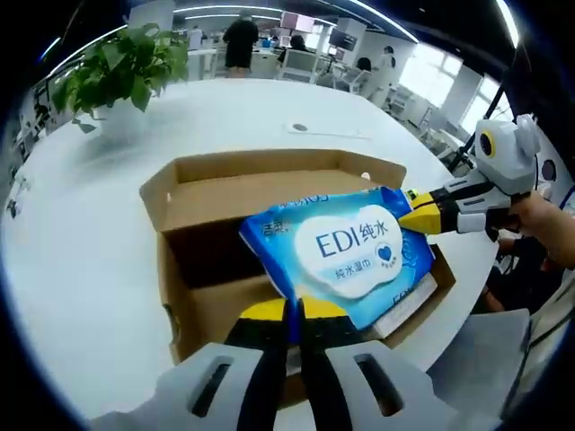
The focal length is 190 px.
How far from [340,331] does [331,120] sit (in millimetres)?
628

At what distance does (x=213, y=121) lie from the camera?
0.418 m

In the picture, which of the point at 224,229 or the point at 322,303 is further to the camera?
the point at 224,229

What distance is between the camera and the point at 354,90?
108.17 inches

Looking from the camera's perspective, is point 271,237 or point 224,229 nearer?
point 271,237

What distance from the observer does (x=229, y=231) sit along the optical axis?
165 millimetres

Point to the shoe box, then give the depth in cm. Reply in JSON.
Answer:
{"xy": [207, 269], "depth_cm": 19.0}

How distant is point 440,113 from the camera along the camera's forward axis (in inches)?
121.10

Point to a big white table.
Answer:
(81, 251)

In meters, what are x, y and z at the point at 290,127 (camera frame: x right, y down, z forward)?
(-0.011, -0.228, 0.466)

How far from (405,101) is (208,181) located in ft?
16.894

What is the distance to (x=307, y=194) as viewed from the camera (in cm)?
21.6

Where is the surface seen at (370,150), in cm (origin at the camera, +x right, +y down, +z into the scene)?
(22.1, -18.5, 50.0)

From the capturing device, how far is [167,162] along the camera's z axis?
299 mm

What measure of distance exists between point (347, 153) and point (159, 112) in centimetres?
56.7

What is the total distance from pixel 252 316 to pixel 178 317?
0.247 feet

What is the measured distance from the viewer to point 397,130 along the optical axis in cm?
73.9

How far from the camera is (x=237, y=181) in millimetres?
258

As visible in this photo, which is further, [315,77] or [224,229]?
[315,77]
